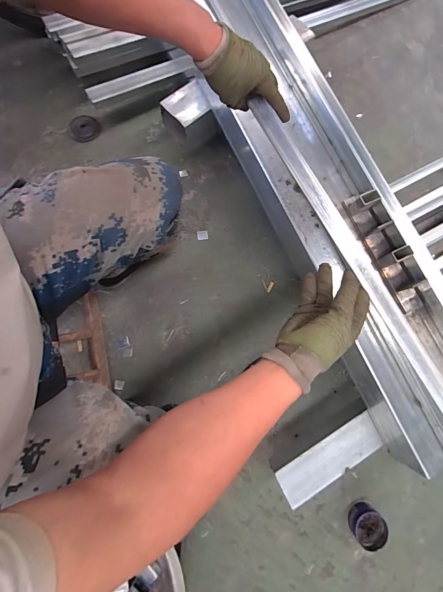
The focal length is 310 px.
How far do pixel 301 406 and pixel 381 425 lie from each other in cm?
22.6

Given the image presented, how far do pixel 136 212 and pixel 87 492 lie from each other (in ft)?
1.074

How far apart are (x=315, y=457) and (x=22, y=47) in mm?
1396

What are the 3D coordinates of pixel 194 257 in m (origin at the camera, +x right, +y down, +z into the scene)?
(-0.073, -0.118, 0.874)

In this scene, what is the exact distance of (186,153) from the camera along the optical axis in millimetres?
916

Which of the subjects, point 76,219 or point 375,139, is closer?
point 76,219

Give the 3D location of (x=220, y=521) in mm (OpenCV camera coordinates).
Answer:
(5, 520, 792)

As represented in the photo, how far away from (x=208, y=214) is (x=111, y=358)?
47.6cm

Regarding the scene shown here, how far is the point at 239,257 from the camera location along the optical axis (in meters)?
0.870

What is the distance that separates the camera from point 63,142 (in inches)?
35.54

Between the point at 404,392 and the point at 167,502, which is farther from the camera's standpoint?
the point at 404,392

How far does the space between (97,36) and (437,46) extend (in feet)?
3.758

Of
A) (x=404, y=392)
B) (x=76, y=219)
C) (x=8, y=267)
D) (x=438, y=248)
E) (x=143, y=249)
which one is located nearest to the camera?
(x=8, y=267)

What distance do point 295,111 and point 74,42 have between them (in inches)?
25.07

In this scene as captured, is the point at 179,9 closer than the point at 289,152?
Yes

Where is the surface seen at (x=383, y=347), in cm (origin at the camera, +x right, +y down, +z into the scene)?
(31.5, 9.4, 58.2)

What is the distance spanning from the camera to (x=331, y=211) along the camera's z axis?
1.473ft

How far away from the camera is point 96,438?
1.320 feet

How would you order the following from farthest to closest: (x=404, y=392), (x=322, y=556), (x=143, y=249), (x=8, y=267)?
(x=322, y=556), (x=404, y=392), (x=143, y=249), (x=8, y=267)

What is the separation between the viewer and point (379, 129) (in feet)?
3.030

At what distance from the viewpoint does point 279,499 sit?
79.7cm

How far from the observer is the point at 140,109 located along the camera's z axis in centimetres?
91.3

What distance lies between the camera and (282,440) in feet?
2.653
